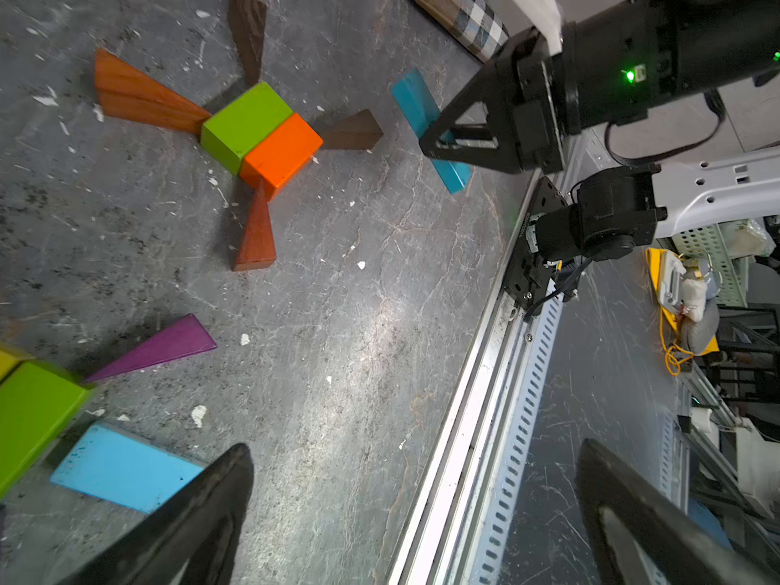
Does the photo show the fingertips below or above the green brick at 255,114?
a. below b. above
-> a. below
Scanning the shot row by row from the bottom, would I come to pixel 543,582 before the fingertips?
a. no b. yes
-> b. yes
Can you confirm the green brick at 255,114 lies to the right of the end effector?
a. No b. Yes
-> a. No
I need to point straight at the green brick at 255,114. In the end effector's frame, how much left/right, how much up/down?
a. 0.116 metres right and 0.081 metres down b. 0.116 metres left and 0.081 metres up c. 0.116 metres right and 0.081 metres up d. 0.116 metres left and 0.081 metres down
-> b. 0.116 metres left and 0.081 metres up
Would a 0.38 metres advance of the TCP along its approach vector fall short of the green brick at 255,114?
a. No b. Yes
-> a. No
